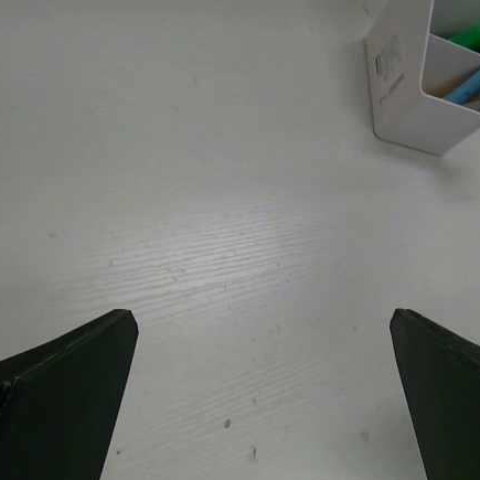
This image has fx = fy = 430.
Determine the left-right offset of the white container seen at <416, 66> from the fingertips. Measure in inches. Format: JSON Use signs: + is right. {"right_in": 5.1}
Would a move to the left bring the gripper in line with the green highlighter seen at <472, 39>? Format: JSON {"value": false}
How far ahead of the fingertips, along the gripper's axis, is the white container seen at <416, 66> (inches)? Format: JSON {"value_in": 11.7}
